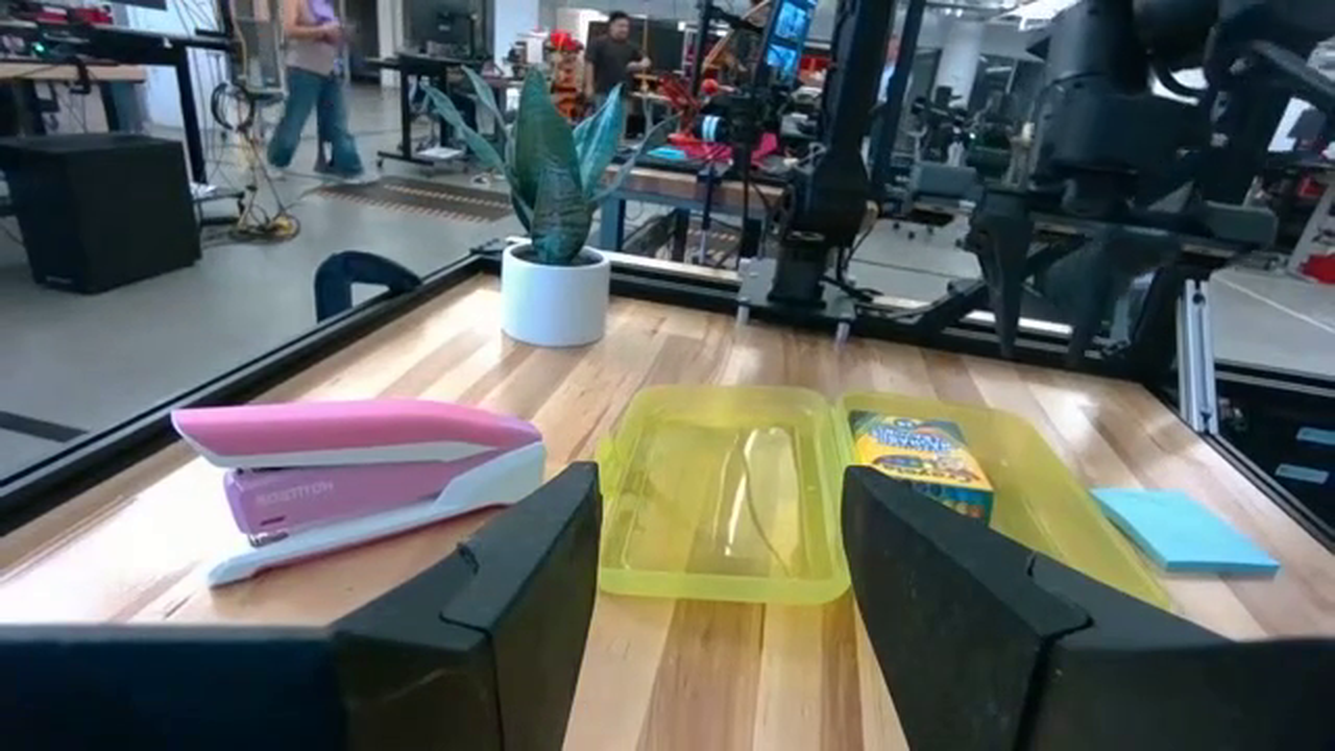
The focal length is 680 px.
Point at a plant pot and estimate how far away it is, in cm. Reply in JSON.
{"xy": [553, 295], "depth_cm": 58.7}
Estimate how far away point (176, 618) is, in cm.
28.5
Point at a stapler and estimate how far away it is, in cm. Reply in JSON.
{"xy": [349, 470], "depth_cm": 31.9}
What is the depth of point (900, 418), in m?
0.456
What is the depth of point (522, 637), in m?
0.065
